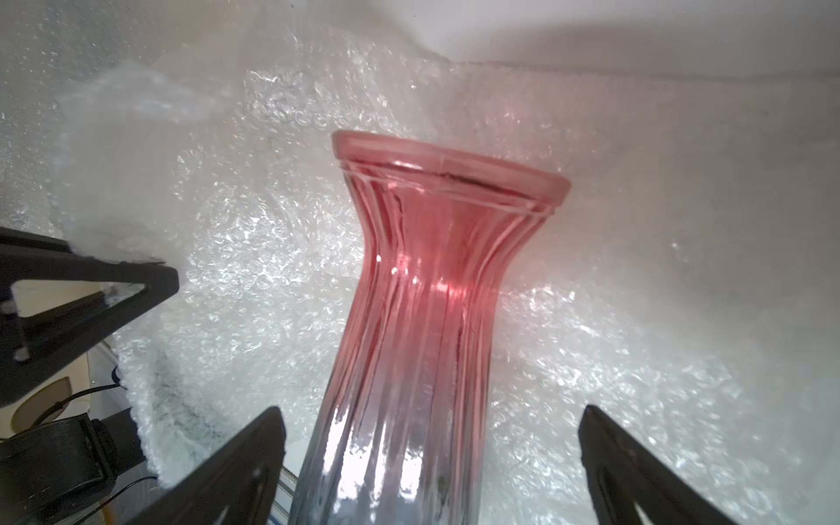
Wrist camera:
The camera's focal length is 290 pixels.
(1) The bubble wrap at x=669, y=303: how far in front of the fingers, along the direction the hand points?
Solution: 53 mm.
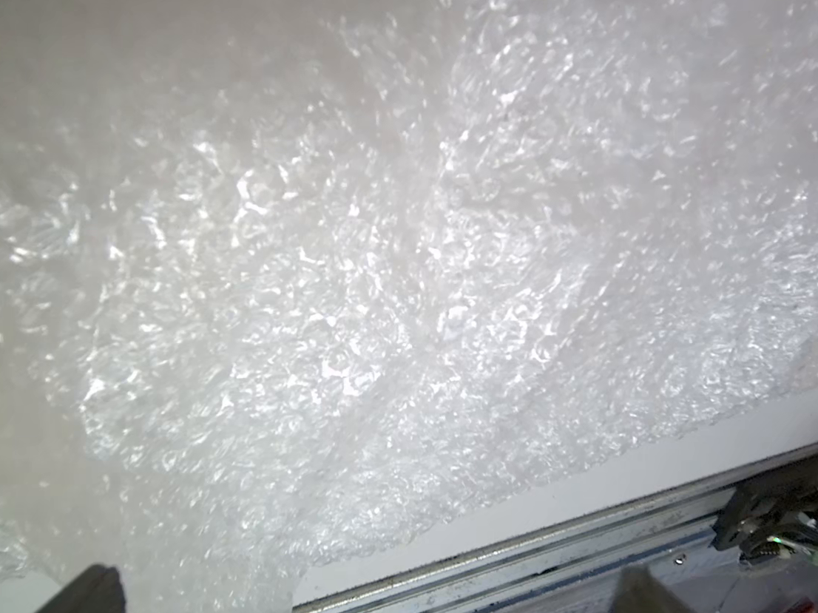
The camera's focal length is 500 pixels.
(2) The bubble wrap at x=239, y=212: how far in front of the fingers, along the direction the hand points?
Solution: 66 mm.
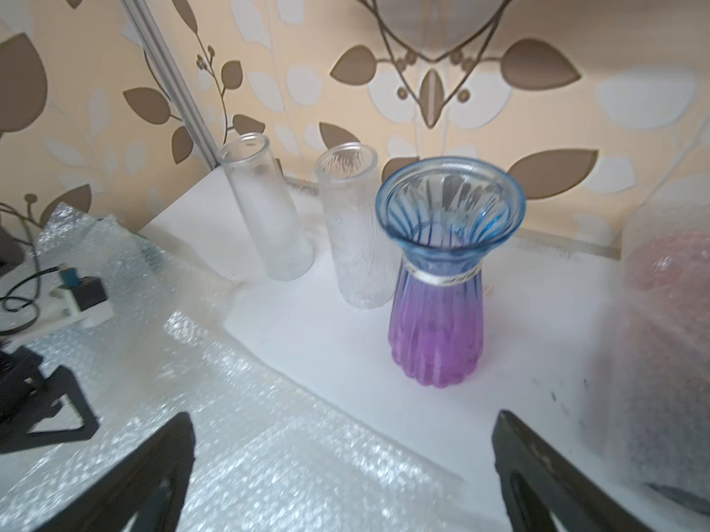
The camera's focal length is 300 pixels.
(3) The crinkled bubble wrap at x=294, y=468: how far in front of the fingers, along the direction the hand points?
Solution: 128 mm.
